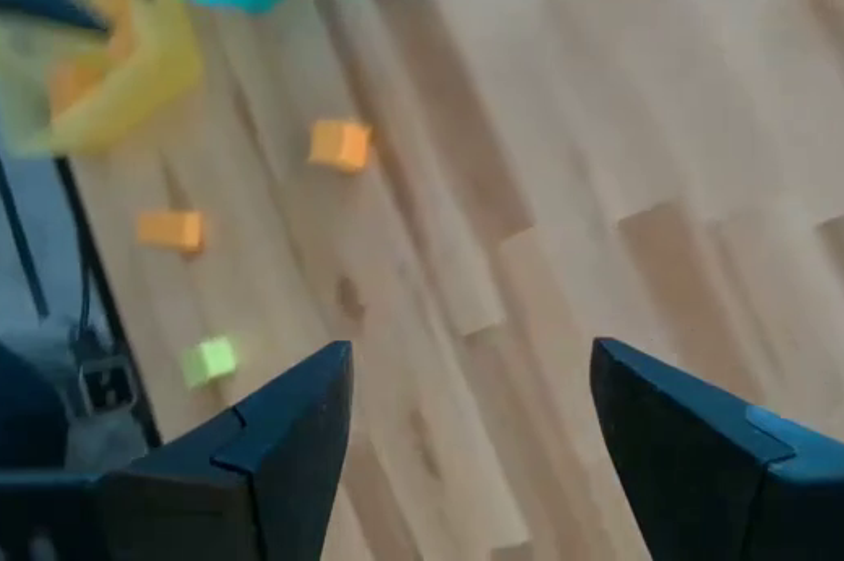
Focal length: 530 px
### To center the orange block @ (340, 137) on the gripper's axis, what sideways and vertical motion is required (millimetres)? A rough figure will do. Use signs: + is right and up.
[-71, 14]

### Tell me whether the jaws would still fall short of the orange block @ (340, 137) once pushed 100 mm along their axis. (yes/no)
Yes

